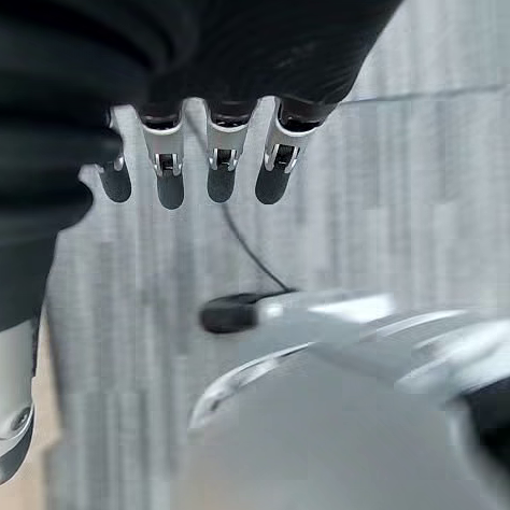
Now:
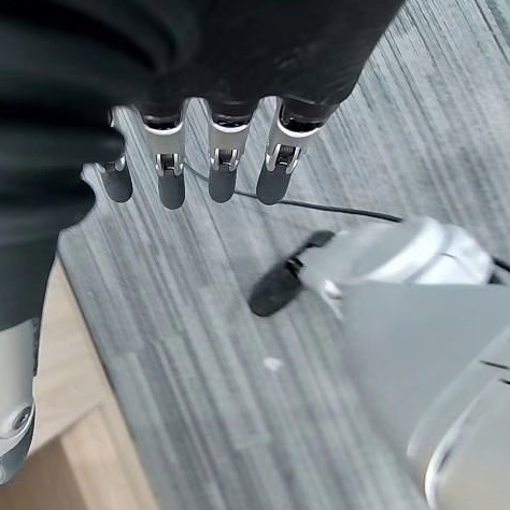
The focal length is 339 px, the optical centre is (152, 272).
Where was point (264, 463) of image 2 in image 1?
out of view
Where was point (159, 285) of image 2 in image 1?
[135, 336]
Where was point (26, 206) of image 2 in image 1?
on the gripper
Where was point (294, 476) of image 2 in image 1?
out of view
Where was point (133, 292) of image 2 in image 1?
[105, 333]
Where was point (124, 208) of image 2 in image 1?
[128, 243]
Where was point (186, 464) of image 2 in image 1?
out of view
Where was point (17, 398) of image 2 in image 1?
on the gripper
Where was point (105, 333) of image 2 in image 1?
[58, 363]
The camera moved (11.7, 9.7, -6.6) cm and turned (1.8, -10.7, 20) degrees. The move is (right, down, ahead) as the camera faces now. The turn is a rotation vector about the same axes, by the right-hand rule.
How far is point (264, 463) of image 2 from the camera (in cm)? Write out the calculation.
Match in image 1: out of view, so can't triangulate
Depth ≈ 65.9 cm
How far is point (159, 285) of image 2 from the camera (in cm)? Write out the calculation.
Match in image 1: (135, 336)
Lens distortion: small
Corrected for the turn = (135, 336) rotated by (-1.8, 10.7, -20) degrees = (223, 339)
Disparity in x = 223 − 159 = 64 px
Pixels from centre = 223 − 152 = 71 px
Depth = (focal length × move right − pixels from centre × move ahead) / disparity = (339 × 11.7 − 71 × (-6.6)) / 64 = (3966.3 − (-468.6)) / 64 = 4434.9 / 64 = 69.3 cm
